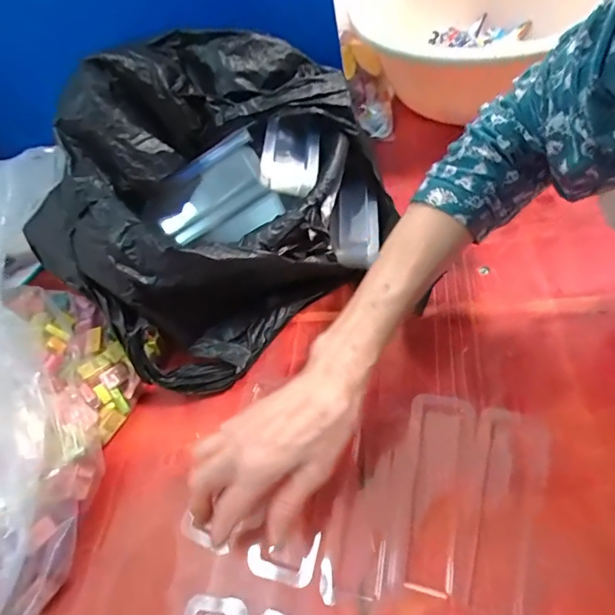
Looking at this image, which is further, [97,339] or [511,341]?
[97,339]

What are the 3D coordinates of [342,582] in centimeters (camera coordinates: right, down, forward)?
(2.3, 18.4, 28.4)

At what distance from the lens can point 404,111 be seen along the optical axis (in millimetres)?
528

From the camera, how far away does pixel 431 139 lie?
50.7 cm

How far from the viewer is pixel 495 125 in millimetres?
285

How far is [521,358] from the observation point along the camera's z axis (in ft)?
1.133

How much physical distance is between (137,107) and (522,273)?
363 mm

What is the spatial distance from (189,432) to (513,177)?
32.6cm

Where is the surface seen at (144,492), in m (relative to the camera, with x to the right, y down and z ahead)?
(-0.136, 0.154, 0.354)

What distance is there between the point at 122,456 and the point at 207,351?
0.379 feet

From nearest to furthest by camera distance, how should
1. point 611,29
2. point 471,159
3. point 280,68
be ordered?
1. point 611,29
2. point 471,159
3. point 280,68

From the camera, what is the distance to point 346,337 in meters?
0.288

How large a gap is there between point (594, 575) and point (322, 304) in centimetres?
28.0

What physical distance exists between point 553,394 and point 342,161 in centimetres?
25.8

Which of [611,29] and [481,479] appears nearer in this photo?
[611,29]

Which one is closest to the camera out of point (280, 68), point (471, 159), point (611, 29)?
point (611, 29)

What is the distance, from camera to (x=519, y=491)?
0.951 ft

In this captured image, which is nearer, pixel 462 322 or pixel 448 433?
pixel 448 433

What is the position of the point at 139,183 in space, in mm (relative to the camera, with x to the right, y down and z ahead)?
(-135, -100, 341)

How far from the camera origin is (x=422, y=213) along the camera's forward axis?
29.3cm

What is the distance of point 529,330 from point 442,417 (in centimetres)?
10.9

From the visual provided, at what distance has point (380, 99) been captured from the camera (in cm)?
55.5

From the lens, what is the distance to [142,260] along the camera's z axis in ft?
1.044
